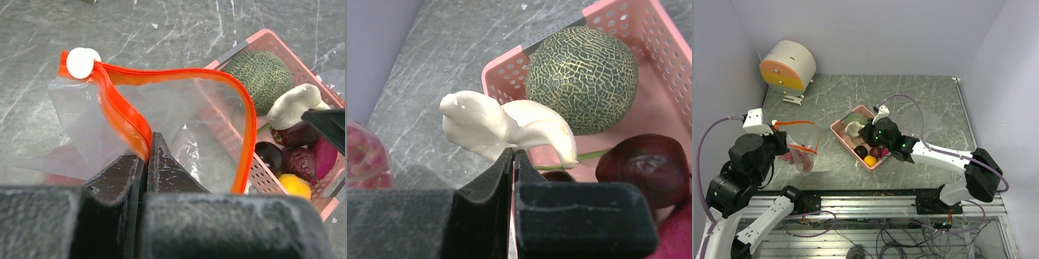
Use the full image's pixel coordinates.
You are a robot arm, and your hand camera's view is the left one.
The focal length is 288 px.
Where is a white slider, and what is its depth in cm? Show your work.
Pixel: (82, 61)
Opposite edges: (66, 63), (94, 63)
Size in the image = 94 - 66 = 28 px
Physical size ~ 1.5 cm
Depth = focal length * physical size / size in the image = 288 * 1.5 / 28 = 15.4 cm
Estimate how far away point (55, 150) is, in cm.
44.8
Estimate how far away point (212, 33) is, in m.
0.620
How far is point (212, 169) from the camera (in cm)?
49.9
